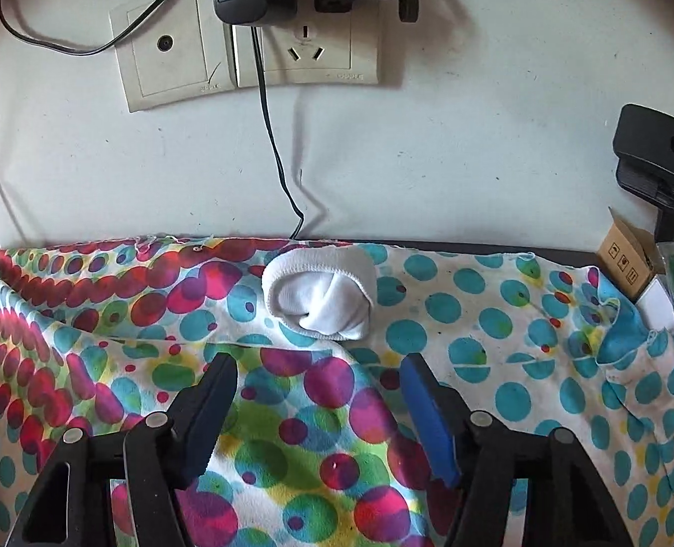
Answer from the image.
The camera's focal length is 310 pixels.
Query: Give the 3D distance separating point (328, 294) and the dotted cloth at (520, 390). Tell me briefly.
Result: Looks like 126 mm.
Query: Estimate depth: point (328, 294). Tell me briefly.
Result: About 147 mm.
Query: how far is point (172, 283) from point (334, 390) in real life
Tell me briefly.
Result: Approximately 141 mm.
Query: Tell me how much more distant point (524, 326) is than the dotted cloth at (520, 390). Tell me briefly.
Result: Roughly 31 mm farther from the camera.
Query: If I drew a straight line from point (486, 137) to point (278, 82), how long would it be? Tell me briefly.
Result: Best guess: 143 mm.
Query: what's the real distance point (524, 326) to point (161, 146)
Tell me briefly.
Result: About 286 mm, straight-line.
